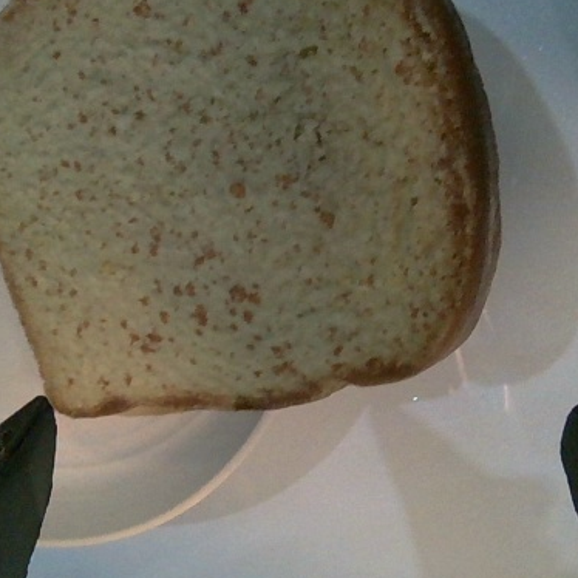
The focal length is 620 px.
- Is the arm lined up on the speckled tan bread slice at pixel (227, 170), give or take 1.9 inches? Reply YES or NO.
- YES
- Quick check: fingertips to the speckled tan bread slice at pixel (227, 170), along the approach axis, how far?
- About 47 millimeters
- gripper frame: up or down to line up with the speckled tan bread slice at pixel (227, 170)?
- Up
